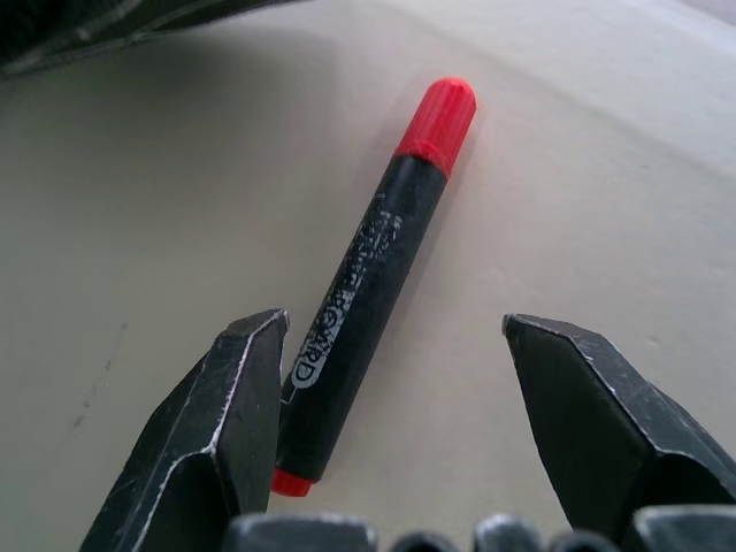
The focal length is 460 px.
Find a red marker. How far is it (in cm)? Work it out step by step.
Location: (368, 277)
Edge pixels: (276, 492), (453, 79)
Size in pixels = √((453 − 276)² + (492 − 79)²) = 449 px
Actual size ≈ 13.4 cm
Depth = focal length × actual size ÷ size in pixels = 460 × 13.4 ÷ 449 = 13.7 cm
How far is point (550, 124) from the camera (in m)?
0.151
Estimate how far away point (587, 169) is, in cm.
14.7
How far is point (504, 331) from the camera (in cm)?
10.6
